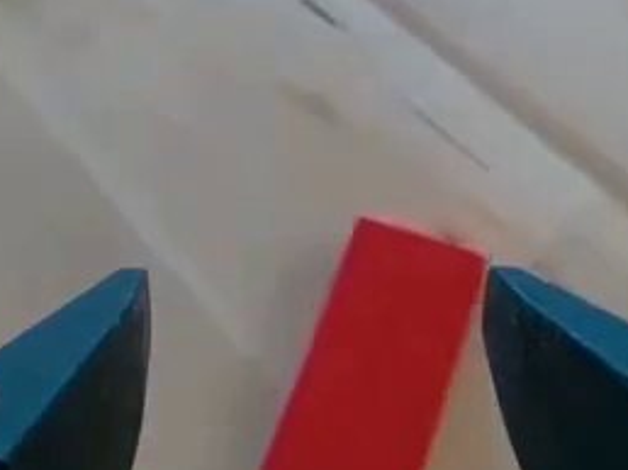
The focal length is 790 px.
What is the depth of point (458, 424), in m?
0.17
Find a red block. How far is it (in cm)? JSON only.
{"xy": [380, 368], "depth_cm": 16.5}
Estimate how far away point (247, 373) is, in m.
0.18
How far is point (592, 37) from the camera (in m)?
0.21
